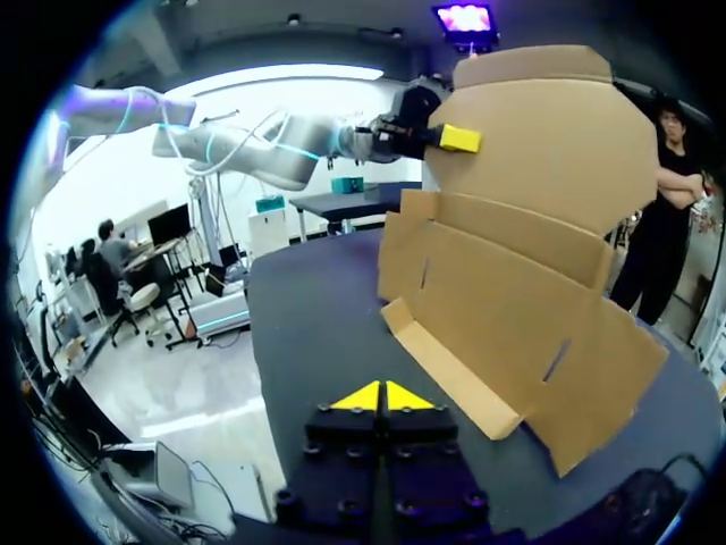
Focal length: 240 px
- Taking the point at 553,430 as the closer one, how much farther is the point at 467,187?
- Around 73 millimeters deeper.
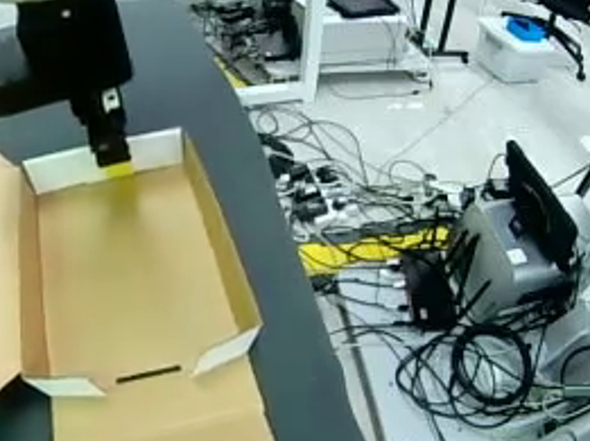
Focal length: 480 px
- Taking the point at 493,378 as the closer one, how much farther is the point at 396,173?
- Around 614 millimeters deeper.
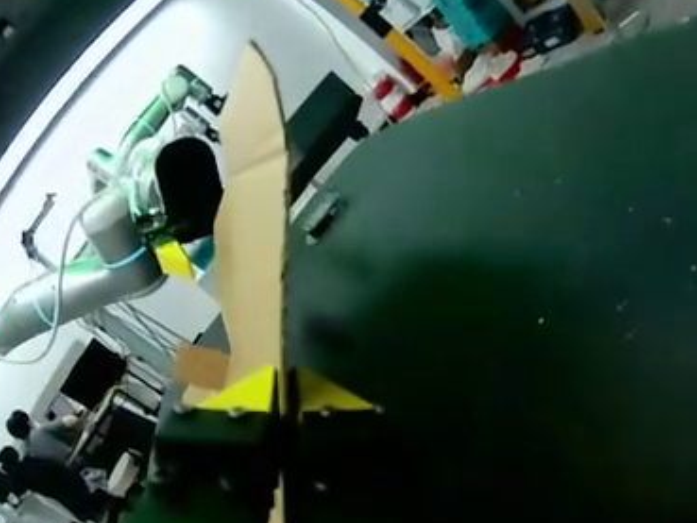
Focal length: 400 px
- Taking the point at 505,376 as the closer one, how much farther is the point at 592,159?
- Around 38 millimeters deeper.
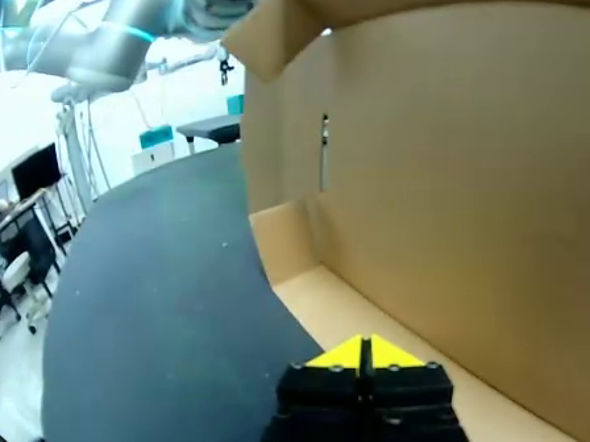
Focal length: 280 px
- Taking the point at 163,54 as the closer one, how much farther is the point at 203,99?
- Around 793 millimeters deeper.
